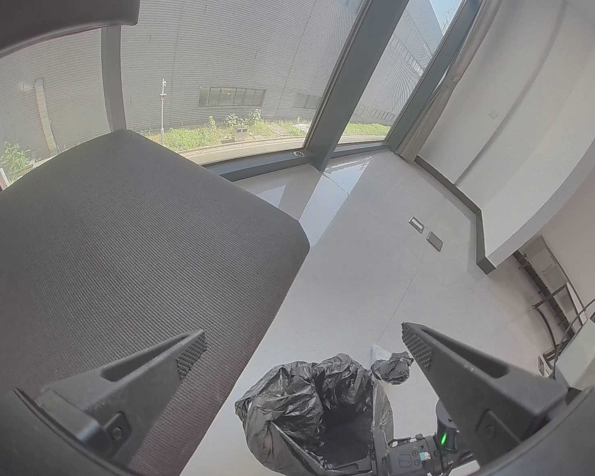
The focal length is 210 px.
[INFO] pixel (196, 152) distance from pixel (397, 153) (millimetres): 2243
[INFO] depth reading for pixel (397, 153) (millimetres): 2205
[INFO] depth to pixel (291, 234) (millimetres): 231
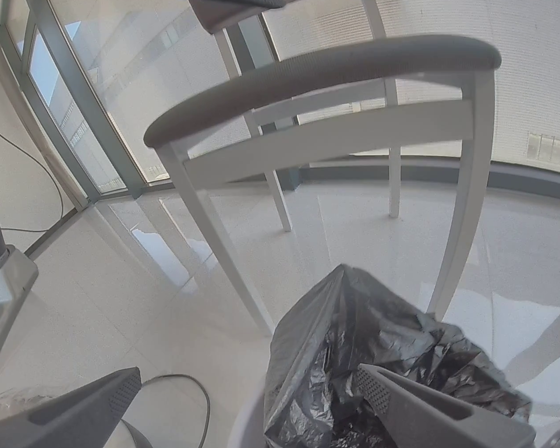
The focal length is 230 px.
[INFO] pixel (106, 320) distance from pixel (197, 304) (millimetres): 398
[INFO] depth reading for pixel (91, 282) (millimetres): 851
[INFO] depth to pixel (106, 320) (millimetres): 616
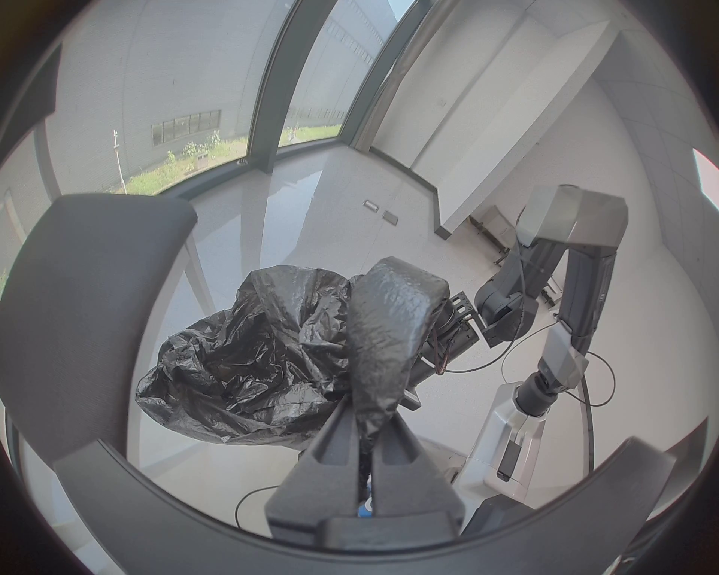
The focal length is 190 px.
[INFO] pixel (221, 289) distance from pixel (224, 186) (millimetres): 651
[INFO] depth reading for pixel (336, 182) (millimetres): 1332
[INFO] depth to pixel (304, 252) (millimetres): 836
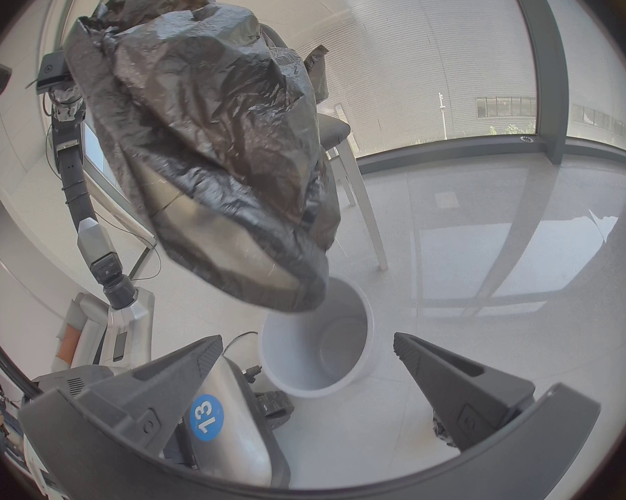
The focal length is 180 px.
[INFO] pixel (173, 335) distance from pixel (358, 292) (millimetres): 1164
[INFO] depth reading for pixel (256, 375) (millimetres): 515
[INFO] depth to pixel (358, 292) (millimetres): 301
